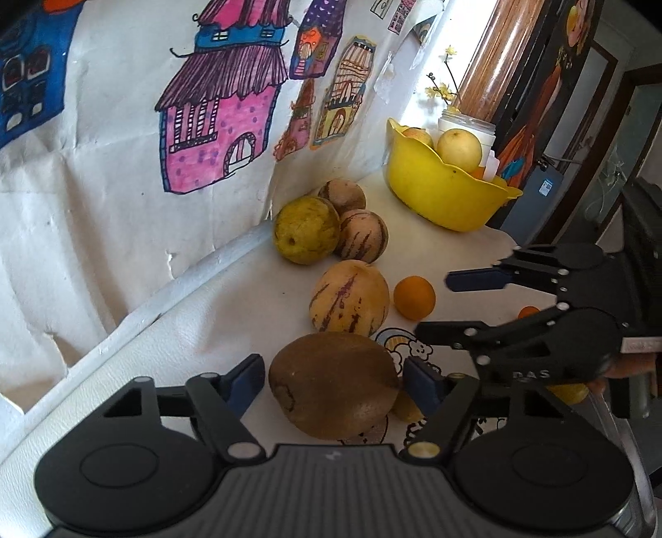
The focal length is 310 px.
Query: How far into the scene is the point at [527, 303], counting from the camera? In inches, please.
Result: The depth is 13.9 inches.
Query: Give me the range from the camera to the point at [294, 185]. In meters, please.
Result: 0.232 meters or so.
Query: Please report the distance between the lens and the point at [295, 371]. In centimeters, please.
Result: Looks like 12.8 centimeters.
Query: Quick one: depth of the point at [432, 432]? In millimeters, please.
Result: Roughly 67 millimeters.
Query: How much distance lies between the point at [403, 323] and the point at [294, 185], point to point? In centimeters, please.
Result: Estimated: 13.9 centimeters.
